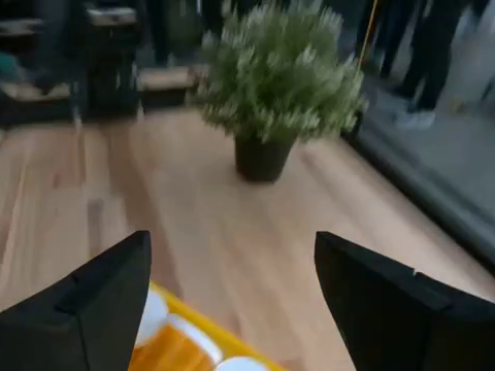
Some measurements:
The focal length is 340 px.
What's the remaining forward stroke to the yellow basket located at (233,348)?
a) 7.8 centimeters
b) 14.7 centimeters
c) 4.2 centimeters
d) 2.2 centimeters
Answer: a
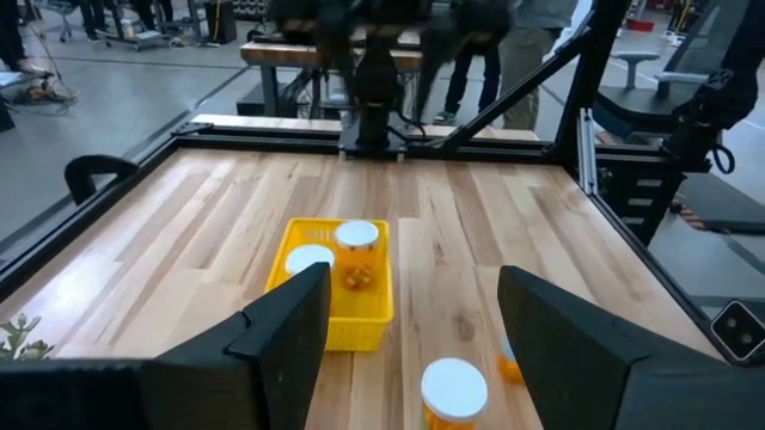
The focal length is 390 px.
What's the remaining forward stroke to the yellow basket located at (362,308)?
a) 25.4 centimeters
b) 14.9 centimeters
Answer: a
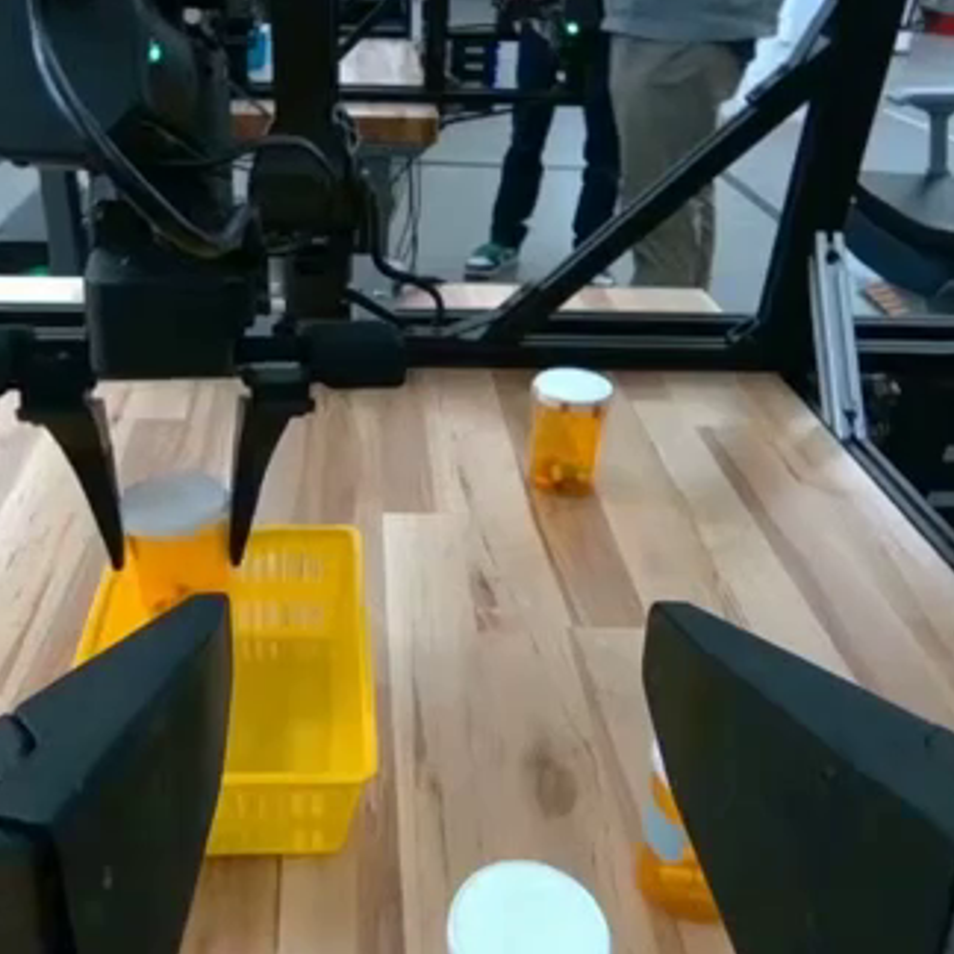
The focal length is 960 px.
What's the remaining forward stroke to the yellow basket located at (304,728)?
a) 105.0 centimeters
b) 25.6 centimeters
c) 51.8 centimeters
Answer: b
